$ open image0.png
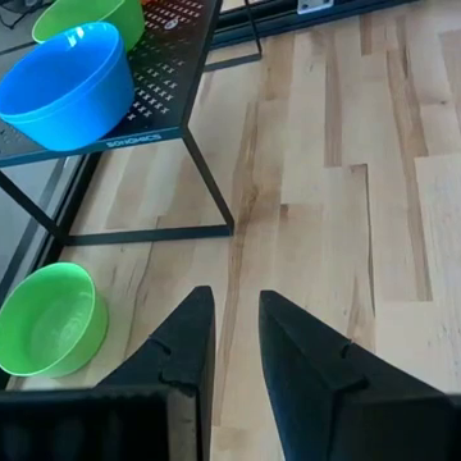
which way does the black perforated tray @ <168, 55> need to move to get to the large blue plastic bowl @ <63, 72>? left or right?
left
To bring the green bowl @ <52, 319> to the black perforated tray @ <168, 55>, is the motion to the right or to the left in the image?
right
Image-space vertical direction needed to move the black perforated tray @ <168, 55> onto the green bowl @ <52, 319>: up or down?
down
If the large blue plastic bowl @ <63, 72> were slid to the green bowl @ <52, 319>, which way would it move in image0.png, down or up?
down
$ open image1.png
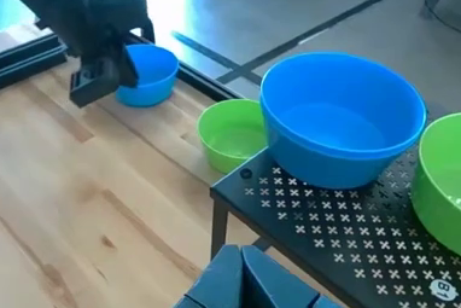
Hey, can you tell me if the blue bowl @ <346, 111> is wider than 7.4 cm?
Yes
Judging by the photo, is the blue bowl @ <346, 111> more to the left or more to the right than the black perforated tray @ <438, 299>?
left
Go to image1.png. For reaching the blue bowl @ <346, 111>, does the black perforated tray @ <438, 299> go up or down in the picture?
up
